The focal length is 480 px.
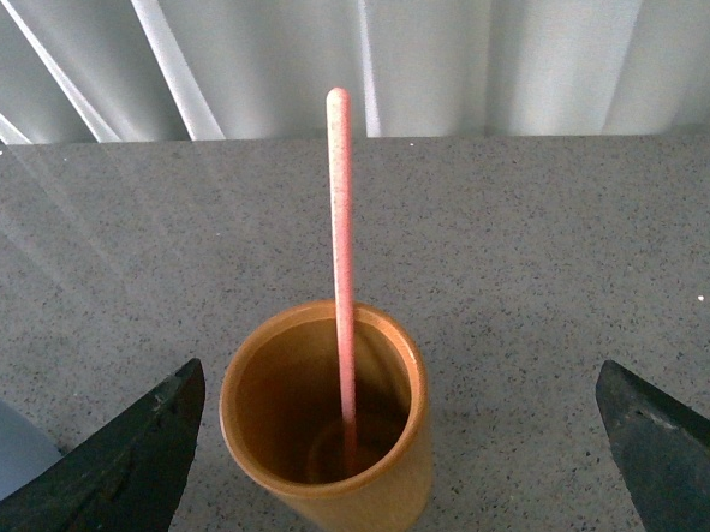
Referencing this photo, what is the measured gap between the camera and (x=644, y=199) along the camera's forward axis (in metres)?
0.40

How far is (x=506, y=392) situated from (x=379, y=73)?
296mm

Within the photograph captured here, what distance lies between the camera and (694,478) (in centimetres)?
7.4

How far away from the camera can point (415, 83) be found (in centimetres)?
44.4

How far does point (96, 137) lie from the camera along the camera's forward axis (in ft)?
1.86

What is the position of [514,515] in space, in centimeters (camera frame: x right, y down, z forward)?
(8.8, 13.8, 26.3)

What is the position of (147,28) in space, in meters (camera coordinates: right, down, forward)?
(-0.187, -0.214, 0.424)

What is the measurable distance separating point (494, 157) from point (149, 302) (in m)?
0.34

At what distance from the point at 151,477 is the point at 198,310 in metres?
0.32

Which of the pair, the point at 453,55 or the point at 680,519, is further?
the point at 453,55

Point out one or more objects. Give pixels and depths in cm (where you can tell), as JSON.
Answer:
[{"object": "brown holder", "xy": [328, 435]}, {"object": "pink chopstick", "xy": [344, 273], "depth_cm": 19.0}]

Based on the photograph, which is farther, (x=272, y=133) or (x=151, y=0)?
(x=272, y=133)

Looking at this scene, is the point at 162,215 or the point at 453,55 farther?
the point at 162,215

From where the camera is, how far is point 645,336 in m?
0.32

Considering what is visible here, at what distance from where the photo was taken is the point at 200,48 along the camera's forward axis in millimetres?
440

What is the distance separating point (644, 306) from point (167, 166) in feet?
1.55

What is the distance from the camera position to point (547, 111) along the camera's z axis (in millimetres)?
448

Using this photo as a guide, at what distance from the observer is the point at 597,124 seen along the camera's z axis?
17.56 inches
